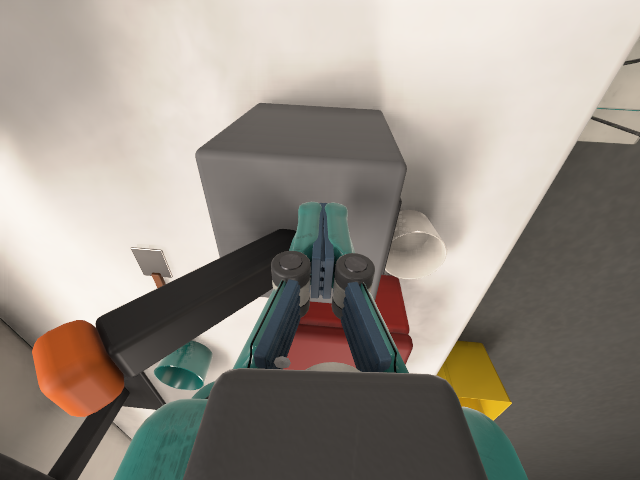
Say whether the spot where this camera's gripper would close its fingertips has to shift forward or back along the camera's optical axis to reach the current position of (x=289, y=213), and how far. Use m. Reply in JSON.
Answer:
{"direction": "forward", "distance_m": 0.046}

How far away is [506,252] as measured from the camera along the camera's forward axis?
1.215 ft

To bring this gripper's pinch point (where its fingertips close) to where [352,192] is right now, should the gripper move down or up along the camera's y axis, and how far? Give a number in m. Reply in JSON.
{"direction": "up", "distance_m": 0.028}

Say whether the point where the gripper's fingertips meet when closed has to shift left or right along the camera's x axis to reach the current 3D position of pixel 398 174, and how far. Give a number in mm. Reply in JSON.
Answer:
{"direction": "right", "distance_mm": 45}

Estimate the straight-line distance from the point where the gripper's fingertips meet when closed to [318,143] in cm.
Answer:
7.7

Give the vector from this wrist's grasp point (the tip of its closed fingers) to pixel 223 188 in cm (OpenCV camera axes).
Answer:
(-6.3, -3.2, 3.9)

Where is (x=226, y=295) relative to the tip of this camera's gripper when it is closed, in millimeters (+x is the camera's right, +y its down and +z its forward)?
(-52, 32, 13)

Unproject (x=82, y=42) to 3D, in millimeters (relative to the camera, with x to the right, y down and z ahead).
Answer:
(-230, -191, 262)

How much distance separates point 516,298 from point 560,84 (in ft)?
5.140

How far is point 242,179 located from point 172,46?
0.193 metres

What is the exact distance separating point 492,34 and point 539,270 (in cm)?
150.3

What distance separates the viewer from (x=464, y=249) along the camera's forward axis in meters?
0.372

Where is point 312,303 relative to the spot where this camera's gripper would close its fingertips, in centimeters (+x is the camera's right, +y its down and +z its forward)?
(-1.1, 8.5, 22.1)

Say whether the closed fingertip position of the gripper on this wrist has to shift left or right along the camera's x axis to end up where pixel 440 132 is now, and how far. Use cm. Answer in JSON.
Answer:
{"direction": "right", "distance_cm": 12.5}

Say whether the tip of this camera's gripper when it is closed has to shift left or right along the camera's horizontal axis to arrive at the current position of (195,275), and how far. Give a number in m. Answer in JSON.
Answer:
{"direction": "left", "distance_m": 0.071}

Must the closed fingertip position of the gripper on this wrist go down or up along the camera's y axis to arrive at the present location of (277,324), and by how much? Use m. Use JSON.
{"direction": "down", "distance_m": 0.027}

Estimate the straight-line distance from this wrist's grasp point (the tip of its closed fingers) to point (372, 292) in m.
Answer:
0.105

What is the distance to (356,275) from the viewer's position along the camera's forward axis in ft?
0.319

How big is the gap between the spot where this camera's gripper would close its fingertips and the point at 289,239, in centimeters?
5.0

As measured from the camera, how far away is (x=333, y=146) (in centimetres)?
17.7
